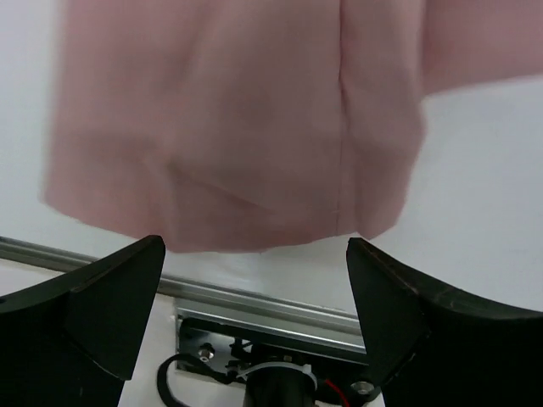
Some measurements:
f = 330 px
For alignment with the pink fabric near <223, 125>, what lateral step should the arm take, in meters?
0.017 to the left
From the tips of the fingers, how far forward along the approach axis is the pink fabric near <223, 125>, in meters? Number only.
0.062
